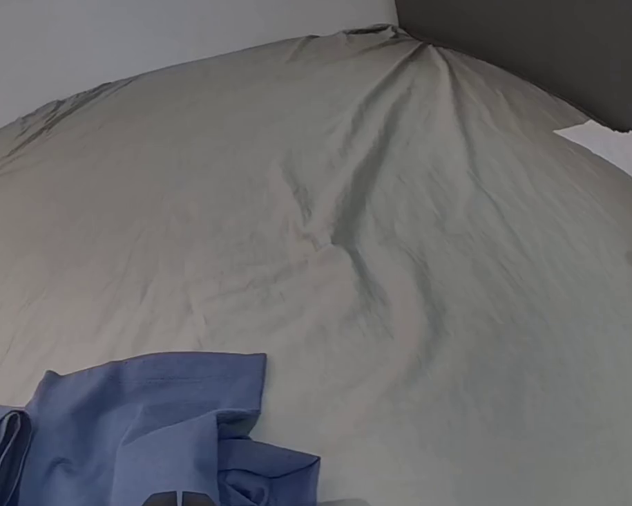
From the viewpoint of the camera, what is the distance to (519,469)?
21.0cm

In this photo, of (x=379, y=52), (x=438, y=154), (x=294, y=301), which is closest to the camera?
(x=294, y=301)

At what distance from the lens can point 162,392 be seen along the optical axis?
247mm

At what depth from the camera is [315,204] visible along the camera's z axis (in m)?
0.433

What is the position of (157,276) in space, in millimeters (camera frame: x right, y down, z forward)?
(-151, 21, 355)

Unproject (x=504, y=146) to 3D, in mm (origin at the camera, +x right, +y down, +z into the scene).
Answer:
(280, -159, 537)

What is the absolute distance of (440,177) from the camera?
0.469m

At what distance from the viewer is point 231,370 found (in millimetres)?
268

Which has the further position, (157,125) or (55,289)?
(157,125)

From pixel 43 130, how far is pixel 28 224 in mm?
589

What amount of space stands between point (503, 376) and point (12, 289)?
500 mm

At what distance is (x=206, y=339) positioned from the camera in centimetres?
29.5

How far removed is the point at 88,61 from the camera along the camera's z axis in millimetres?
1093

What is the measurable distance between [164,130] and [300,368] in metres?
0.580

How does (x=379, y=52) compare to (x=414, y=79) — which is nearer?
(x=414, y=79)

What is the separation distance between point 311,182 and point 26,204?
471mm

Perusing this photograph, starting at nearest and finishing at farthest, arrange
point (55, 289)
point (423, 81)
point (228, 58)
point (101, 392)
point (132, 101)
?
point (101, 392), point (55, 289), point (423, 81), point (132, 101), point (228, 58)

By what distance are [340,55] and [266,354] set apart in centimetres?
94.7

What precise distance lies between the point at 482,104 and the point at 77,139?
82.3 centimetres

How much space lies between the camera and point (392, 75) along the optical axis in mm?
800

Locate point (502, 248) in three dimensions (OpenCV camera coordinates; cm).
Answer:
(18.4, -1.1, 36.8)

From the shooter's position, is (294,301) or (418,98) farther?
(418,98)

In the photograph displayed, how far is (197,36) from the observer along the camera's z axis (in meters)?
1.177
